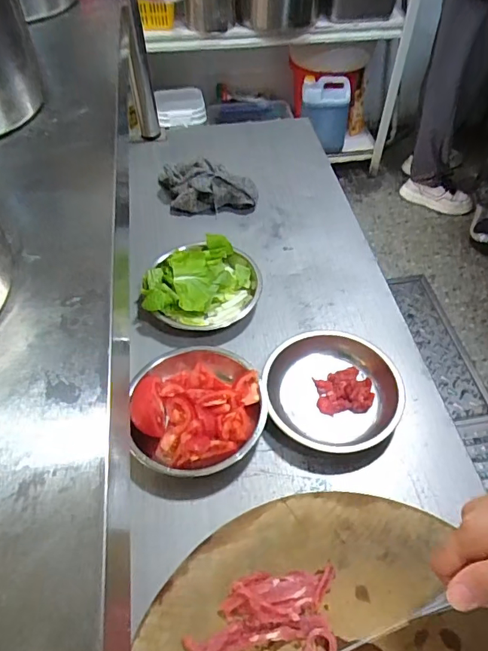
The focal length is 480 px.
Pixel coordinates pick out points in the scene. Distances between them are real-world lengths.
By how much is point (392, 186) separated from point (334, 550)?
180.3 centimetres

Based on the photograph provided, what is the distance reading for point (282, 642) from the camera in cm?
36.2

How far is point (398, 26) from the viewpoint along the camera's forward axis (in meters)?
1.68

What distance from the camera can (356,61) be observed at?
177.0 centimetres

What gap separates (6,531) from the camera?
17.4 centimetres

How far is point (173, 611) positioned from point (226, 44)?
1734mm

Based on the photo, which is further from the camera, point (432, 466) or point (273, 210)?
point (273, 210)

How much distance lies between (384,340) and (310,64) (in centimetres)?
151.2

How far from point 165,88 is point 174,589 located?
179.0 cm

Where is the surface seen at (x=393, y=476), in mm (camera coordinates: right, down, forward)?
(149, 151, 478)

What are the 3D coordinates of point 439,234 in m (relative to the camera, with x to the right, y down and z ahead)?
(0.742, -0.348, 1.817)

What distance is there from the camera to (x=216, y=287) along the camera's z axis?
598 mm

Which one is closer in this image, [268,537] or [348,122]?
[268,537]

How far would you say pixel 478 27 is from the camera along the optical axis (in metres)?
1.39

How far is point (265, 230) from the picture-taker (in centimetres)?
71.9

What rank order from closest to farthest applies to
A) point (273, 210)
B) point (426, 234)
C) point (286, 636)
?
point (286, 636) → point (273, 210) → point (426, 234)

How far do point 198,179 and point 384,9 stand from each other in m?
1.41

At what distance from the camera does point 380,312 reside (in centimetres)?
62.1

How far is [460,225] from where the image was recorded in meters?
1.86

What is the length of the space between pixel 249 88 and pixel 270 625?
2019 mm

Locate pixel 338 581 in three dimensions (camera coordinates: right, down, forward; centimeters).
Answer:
(7.6, 20.5, 38.6)

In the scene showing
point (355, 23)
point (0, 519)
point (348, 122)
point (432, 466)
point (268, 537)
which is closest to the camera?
point (0, 519)
